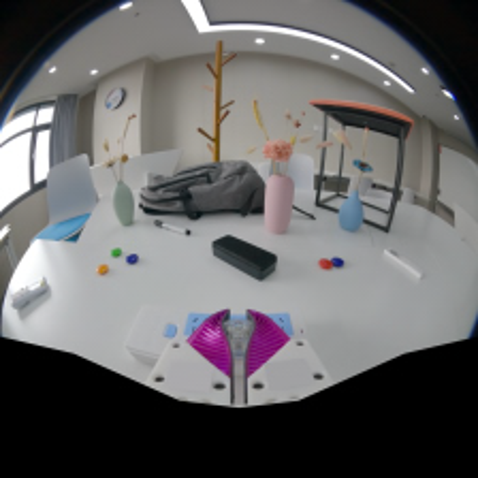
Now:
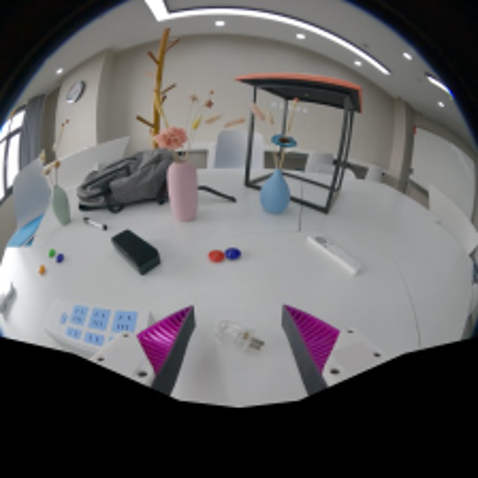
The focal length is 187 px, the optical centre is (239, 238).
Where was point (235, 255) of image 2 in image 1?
[339, 263]
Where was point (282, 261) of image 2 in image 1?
[373, 269]
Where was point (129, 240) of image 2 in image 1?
[238, 245]
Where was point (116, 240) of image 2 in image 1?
[219, 244]
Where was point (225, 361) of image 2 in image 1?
[362, 347]
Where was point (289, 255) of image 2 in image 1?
[376, 264]
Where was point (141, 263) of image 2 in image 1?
[264, 268]
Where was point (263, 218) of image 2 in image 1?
[344, 234]
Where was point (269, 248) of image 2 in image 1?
[361, 259]
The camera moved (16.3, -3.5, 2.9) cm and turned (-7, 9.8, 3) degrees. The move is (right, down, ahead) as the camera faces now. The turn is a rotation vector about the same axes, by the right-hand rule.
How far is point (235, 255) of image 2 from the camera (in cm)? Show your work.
In image 1: (339, 263)
Lens distortion: too large to triangulate
Depth ≈ 36.4 cm
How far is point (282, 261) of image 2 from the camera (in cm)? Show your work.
In image 1: (373, 269)
Lens distortion: too large to triangulate
Depth ≈ 37.0 cm
